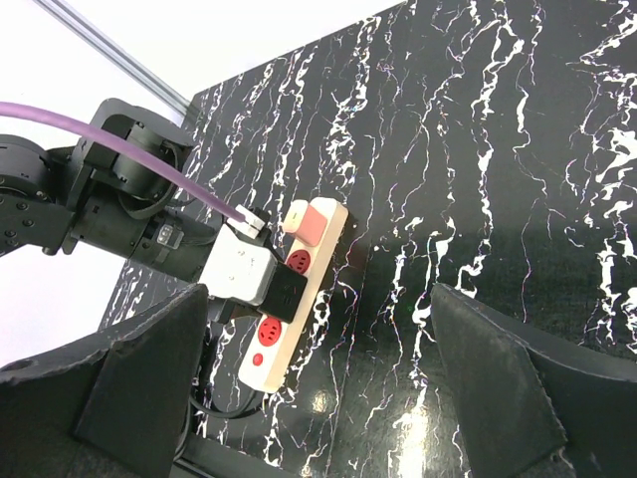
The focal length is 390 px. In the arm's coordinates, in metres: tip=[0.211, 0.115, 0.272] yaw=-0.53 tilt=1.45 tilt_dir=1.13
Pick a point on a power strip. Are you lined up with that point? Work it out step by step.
Power strip: pixel (264, 365)
Spot straight below the gripper: (495, 395)
Error right in the picture ≈ -0.239 m
Error up in the picture ≈ 0.054 m
Picture right, in the arm's axes = (cos(yaw), sin(yaw)) = (cos(-0.53), sin(-0.53)) = (0.863, -0.506)
Picture up, in the arm's axes = (-sin(yaw), cos(yaw)) = (0.506, 0.863)
Move = error right * picture right + error up * picture up = -0.239 * (0.863, -0.506) + 0.054 * (0.506, 0.863) = (-0.179, 0.168) m
Target = tip + move = (0.211, 0.115) + (-0.179, 0.168) = (0.032, 0.283) m
Length of the move = sqrt((-0.179)^2 + 0.168^2) = 0.245 m
Lined up (within 0.02 m)? 0.245 >= 0.02, so no
